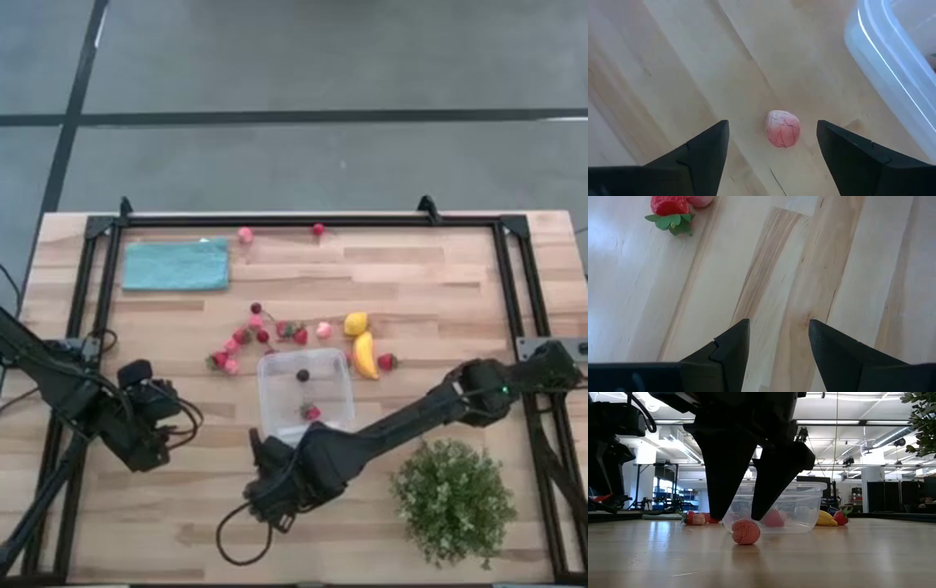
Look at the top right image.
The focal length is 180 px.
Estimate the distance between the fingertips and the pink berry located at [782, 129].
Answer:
0.005 m
